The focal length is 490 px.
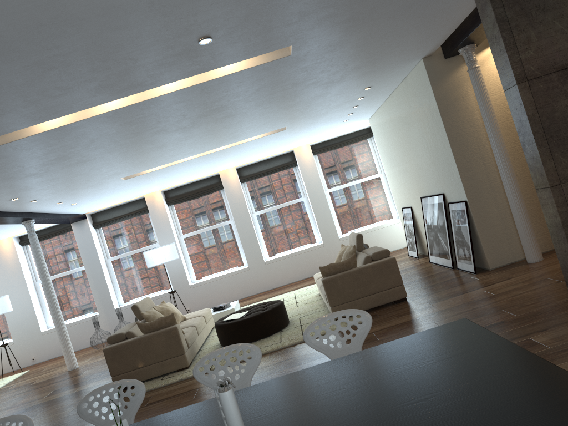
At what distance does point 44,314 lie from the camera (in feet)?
38.8

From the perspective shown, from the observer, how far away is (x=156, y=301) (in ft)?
37.8

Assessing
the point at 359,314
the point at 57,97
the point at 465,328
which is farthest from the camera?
the point at 57,97

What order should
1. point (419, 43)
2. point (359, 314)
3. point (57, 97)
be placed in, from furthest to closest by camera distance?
1. point (419, 43)
2. point (57, 97)
3. point (359, 314)

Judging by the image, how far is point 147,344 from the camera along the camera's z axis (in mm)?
6315

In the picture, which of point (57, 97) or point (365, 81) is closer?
point (57, 97)

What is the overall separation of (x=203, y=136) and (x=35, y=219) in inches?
170

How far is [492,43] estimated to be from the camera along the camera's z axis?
478cm

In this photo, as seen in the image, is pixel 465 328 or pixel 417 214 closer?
pixel 465 328

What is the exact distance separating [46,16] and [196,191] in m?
9.03

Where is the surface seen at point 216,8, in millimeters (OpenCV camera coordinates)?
(-465, -1402, 3364)

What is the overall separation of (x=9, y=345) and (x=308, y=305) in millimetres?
7802

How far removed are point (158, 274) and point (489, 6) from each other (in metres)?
9.43

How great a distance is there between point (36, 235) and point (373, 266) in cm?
647

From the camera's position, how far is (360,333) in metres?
2.96

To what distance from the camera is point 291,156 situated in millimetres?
11896

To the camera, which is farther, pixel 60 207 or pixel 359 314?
pixel 60 207

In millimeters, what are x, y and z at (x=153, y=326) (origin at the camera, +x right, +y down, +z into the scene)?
(-1700, 1476, 6401)

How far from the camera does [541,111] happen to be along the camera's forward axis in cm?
457

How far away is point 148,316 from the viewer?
23.4 ft

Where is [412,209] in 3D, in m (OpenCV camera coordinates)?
(2.46, -0.07, 9.43)

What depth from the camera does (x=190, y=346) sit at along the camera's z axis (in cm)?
669

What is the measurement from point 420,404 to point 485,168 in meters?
5.56
